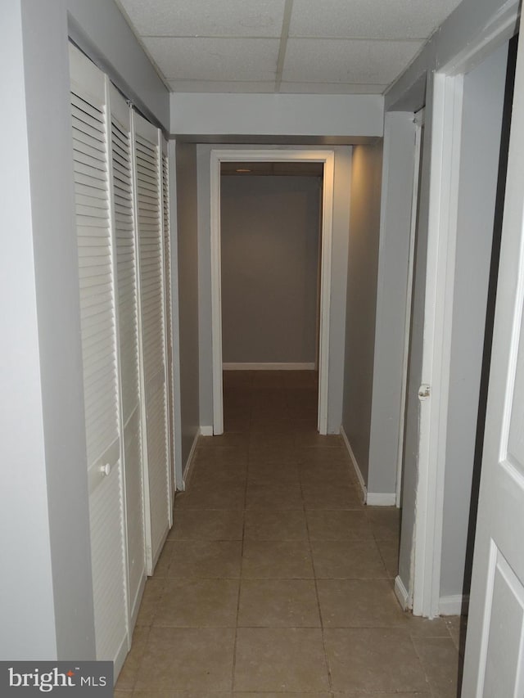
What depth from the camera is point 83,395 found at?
1.54m

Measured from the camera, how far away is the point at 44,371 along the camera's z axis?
1.24 metres

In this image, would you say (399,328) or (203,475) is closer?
(399,328)

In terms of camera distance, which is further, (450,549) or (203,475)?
(203,475)

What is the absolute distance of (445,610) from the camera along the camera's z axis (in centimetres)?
237

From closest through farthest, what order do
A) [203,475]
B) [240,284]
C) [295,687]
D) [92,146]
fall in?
[92,146] < [295,687] < [203,475] < [240,284]

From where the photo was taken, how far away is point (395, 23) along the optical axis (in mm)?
1995

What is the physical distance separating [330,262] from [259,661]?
293cm

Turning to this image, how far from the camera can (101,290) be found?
175 centimetres

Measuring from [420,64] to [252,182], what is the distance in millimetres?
4172

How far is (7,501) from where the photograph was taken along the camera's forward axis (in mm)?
1245

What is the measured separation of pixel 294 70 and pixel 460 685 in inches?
101

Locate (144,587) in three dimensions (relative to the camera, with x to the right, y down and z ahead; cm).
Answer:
(-53, 108, 254)

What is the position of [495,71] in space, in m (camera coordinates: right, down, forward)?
(0.86, -1.02, 2.08)

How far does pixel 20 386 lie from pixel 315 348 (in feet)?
18.4

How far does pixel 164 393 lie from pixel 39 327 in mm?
1724

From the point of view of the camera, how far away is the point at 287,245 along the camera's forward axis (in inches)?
255

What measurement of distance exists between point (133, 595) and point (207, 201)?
295 cm

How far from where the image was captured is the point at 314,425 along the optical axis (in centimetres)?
480

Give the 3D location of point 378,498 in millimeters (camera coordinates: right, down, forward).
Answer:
(699, 898, 3385)

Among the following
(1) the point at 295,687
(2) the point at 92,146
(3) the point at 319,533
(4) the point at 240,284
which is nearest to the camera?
(2) the point at 92,146

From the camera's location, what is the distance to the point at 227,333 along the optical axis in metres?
6.73

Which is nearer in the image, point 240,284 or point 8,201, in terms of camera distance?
point 8,201
